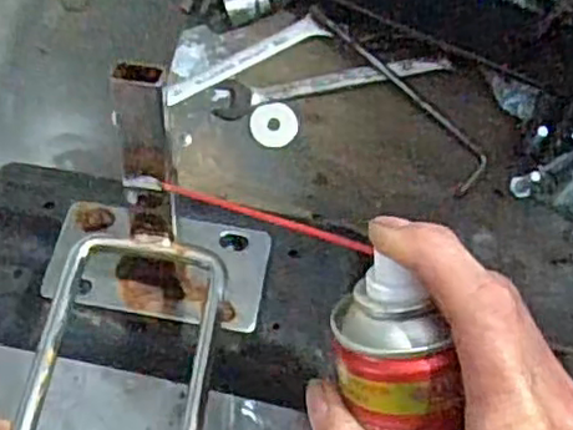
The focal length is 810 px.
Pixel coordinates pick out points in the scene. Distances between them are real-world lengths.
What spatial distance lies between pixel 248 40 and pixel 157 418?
68.9cm

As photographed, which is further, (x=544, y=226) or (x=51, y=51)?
(x=51, y=51)

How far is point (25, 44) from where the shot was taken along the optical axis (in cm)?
115.1

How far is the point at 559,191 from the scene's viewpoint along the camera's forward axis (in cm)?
51.0

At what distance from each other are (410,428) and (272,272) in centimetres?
17.9

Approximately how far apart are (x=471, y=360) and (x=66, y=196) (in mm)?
278

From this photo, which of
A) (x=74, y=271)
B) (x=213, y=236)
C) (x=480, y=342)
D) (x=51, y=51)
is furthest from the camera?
(x=51, y=51)

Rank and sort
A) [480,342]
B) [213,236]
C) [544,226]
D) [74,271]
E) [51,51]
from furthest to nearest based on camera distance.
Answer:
[51,51] > [544,226] > [213,236] > [74,271] > [480,342]

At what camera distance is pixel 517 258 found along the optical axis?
20.25 inches

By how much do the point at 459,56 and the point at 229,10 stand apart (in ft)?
0.49

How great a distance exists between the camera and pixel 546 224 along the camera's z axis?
0.51 m

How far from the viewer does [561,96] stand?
512 millimetres

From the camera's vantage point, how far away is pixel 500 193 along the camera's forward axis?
1.694ft

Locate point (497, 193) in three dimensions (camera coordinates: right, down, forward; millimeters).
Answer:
(133, -13, 517)

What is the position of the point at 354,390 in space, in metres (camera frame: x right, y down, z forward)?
(0.023, 0.059, 0.273)

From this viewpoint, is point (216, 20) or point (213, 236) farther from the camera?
point (216, 20)

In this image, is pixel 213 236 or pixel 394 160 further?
pixel 394 160

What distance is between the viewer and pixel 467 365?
0.25 metres

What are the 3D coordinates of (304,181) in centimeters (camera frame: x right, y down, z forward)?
(1.2, -2.2, 52.4)

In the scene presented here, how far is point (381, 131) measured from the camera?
527mm

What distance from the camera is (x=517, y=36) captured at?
20.46 inches

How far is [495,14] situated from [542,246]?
0.497 feet

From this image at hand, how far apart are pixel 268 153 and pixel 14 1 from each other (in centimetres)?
80.7
